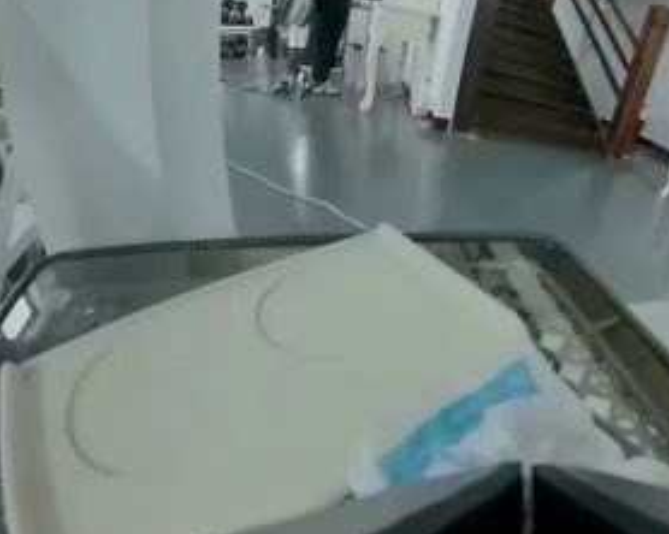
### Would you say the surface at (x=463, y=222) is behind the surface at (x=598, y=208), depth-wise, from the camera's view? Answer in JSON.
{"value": false}

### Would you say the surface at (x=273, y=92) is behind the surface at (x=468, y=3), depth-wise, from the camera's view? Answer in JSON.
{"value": true}

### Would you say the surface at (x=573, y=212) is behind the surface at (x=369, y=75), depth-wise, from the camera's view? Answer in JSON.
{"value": false}

